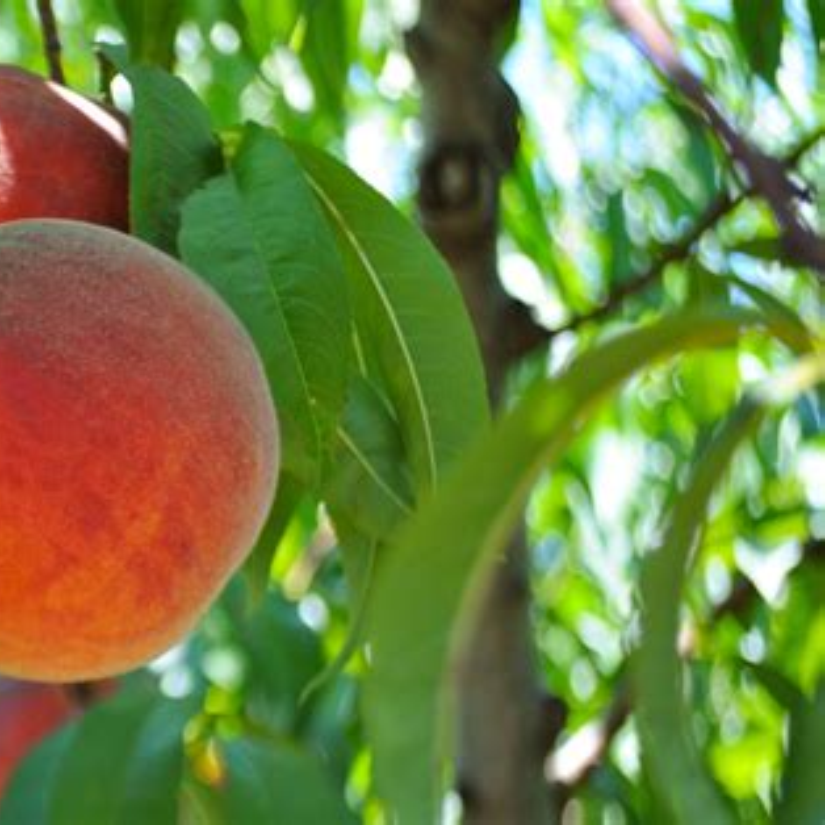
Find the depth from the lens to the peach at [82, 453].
about 56.3 centimeters

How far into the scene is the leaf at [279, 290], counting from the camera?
about 61.0 centimeters

